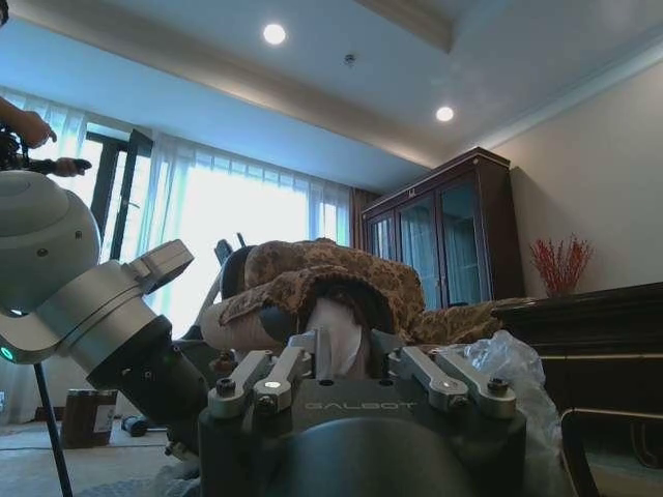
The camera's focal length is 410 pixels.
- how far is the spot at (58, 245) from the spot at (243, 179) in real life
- ~3.9 meters
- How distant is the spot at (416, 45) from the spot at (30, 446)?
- ~3.3 meters
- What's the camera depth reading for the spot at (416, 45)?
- ~2.8 meters
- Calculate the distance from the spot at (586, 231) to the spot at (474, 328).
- ~1.8 meters
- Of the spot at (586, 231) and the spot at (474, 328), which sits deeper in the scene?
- the spot at (586, 231)
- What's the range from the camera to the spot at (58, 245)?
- ~0.3 meters
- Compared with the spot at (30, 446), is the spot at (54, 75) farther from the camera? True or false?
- true
